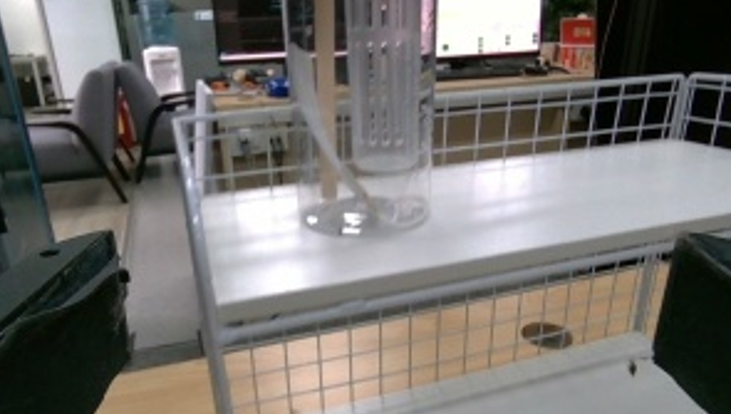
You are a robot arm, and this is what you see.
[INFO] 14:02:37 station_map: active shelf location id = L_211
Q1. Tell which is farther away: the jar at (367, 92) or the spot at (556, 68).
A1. spot at (556, 68)

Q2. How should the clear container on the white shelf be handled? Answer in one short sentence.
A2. Grip it gently around its sides and keep it upright so it doesn't tip or break.

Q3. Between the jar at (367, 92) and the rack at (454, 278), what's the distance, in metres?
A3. 0.09

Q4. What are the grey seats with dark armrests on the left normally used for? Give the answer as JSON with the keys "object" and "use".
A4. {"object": "armchair", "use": "sitting"}

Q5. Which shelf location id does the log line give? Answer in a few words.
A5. L_211

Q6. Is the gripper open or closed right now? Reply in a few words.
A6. It is open.

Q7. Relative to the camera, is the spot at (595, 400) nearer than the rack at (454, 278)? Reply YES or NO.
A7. NO

